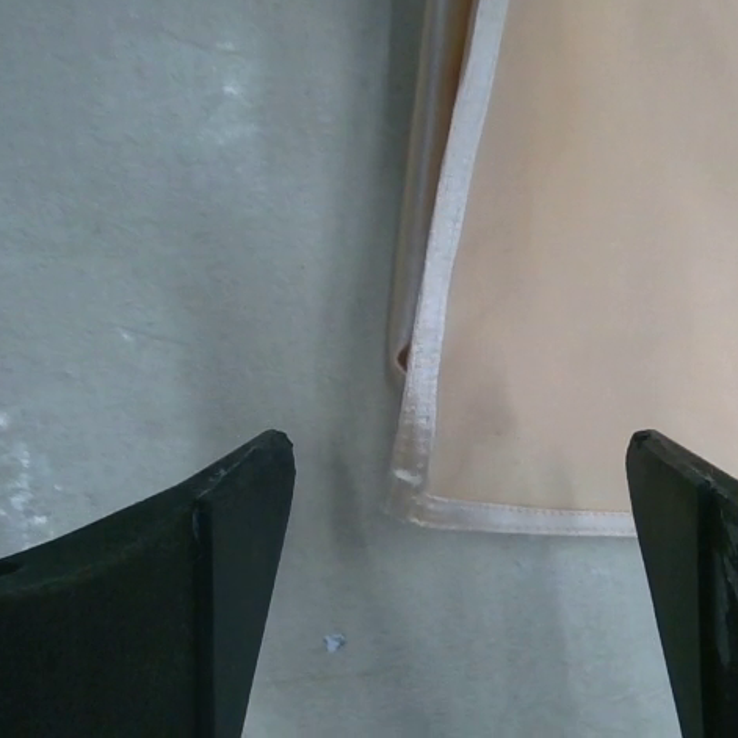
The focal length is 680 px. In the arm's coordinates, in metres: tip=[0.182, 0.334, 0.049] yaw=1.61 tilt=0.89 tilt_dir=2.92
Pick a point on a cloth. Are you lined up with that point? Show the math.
Cloth: pixel (729, 253)
Spot straight below the gripper: (415, 421)
Gap right in the picture ~ 0.102 m
Gap up in the picture ~ 0.051 m
Picture right, in the arm's axes = (cos(yaw), sin(yaw)) = (cos(1.61), sin(1.61)) = (-0.039, 0.999)
Picture up, in the arm's axes = (-sin(yaw), cos(yaw)) = (-0.999, -0.039)
Move = gap right * picture right + gap up * picture up = 0.102 * (-0.039, 0.999) + 0.051 * (-0.999, -0.039) = (-0.055, 0.100) m
Goal = tip + move = (0.182, 0.334) + (-0.055, 0.100) = (0.127, 0.434) m
Distance to move = sqrt((-0.055)**2 + 0.100**2) = 0.114 m
Lined up (within 0.02 m)? 0.114 >= 0.02, so no
